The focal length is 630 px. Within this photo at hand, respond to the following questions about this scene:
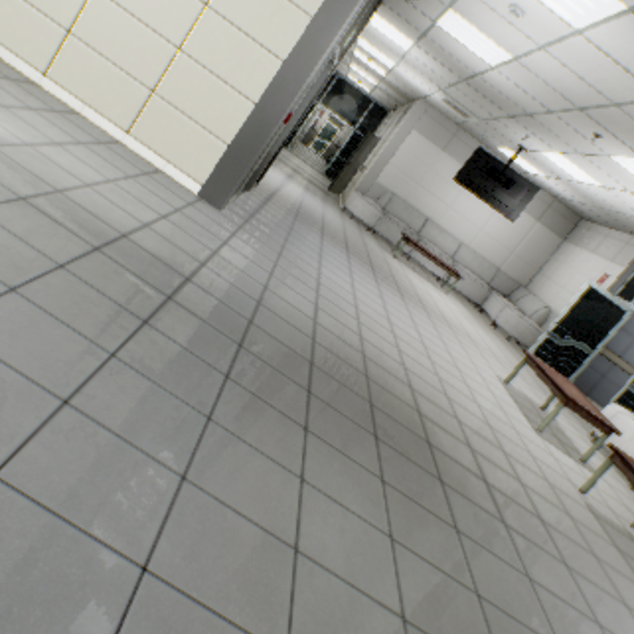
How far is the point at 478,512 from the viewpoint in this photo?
3936 mm

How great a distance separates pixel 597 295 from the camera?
11.8 metres

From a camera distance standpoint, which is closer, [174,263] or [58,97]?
[174,263]

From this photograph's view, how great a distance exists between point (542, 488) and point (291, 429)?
3001 millimetres

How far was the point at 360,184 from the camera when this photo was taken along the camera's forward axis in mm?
15702

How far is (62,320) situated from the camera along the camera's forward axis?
270cm

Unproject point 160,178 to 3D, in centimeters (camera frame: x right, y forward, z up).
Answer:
(-155, 616, 138)

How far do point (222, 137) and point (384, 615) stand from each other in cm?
513

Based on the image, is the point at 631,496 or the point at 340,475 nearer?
the point at 340,475

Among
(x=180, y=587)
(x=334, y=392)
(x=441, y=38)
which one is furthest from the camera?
(x=441, y=38)

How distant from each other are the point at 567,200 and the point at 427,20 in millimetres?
7657

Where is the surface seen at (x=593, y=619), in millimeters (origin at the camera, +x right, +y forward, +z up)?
(1546, 3663, -1686)

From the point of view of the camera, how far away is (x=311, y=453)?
3156 millimetres

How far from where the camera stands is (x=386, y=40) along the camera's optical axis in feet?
37.5

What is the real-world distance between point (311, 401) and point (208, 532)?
161 cm

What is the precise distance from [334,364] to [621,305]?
9.02 metres

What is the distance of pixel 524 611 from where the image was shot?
10.5ft

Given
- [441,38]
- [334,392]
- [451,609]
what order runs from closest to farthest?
1. [451,609]
2. [334,392]
3. [441,38]

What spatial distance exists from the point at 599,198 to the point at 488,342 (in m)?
3.50

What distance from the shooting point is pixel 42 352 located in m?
2.41

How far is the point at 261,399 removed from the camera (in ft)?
10.9

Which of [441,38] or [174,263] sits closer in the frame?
[174,263]

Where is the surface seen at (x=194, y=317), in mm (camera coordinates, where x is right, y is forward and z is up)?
(-719, 3687, 6)
